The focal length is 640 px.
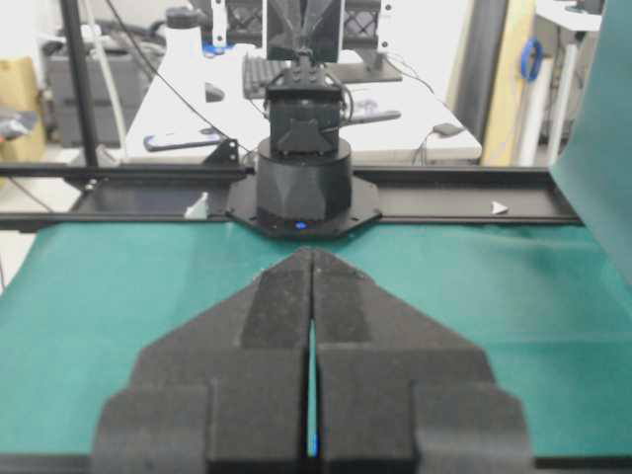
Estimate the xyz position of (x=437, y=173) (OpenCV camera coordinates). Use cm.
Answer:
(18.3, -10.6, 93.3)

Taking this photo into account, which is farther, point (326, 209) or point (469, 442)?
point (326, 209)

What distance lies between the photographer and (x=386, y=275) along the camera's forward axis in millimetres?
709

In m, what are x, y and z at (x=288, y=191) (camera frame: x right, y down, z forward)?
(-0.027, -0.063, 0.737)

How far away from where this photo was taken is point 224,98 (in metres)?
1.334

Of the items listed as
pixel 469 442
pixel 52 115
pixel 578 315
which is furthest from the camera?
pixel 52 115

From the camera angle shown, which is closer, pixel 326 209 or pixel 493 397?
pixel 493 397

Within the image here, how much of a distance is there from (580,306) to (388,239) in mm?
229

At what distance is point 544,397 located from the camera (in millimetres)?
547

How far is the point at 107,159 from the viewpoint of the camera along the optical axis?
100.3cm

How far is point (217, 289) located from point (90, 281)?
13.5cm

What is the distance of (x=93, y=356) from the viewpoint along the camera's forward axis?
1.860 feet

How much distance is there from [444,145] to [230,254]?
55.5 cm

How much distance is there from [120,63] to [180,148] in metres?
2.333

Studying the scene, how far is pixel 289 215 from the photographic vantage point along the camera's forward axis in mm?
755

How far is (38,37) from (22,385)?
345.8cm

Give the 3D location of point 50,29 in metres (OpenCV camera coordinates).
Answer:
(-1.512, -1.258, 3.711)

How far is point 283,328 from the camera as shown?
10.5 centimetres

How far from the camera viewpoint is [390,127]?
1194 mm

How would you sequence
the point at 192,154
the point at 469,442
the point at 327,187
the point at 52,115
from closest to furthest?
the point at 469,442 → the point at 327,187 → the point at 192,154 → the point at 52,115

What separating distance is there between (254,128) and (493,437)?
1.124 m

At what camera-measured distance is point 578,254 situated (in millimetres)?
753

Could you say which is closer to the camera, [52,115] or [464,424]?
[464,424]
